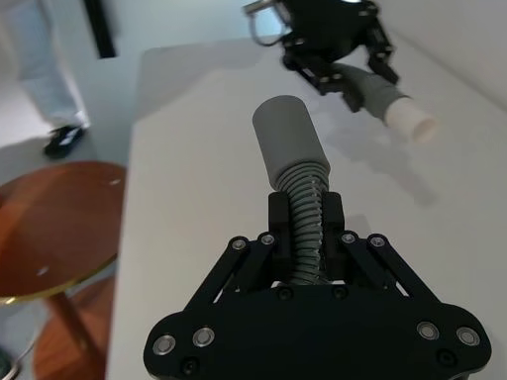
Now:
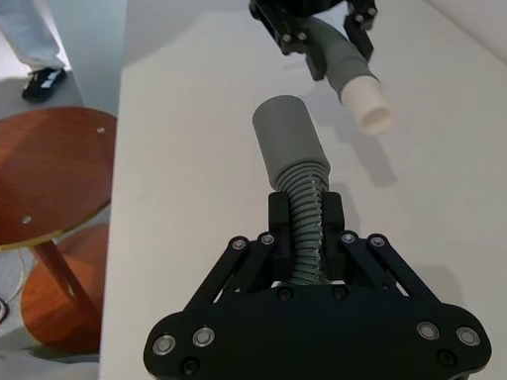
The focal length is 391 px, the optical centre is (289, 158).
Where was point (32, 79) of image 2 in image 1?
[52, 137]
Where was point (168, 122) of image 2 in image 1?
[175, 169]
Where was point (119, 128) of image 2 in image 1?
[130, 176]
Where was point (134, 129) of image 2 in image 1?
[143, 177]
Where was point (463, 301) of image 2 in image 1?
hidden
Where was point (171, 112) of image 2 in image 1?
[178, 160]
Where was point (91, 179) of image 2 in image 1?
[105, 229]
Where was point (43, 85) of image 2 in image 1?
[61, 143]
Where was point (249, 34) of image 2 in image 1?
[251, 86]
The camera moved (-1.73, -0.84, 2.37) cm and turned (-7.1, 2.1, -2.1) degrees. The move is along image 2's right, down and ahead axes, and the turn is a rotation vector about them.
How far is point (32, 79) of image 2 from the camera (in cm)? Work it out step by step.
Match in image 1: (52, 137)
Lens distortion: small
With the camera's turn undone = (52, 137) rotated by (7.1, -2.1, 2.1) degrees = (30, 77)
Parallax in x = 30 - 32 = -2 px, too small to triangulate
Depth by eye ≈ 179.4 cm
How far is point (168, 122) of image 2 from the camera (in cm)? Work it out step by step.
Match in image 1: (175, 169)
Lens distortion: small
With the camera's turn undone = (175, 169) rotated by (7.1, -2.1, 2.1) degrees = (159, 116)
Parallax in x = 159 - 168 = -9 px, too small to triangulate
Depth by eye ≈ 42.8 cm
